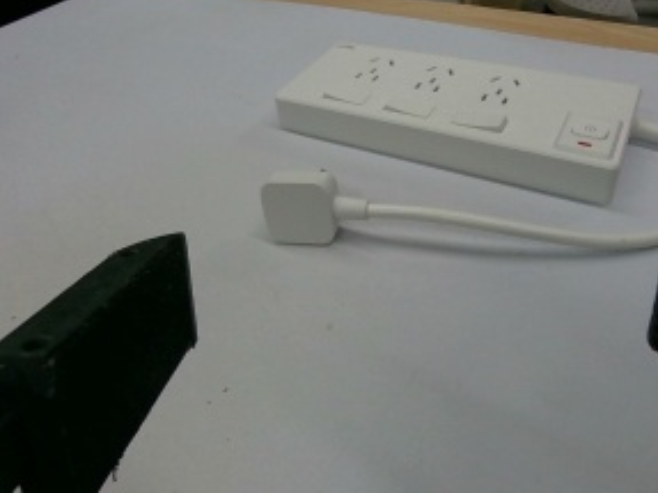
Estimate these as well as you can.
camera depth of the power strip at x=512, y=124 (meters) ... 0.277
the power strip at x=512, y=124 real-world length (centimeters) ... 20.8
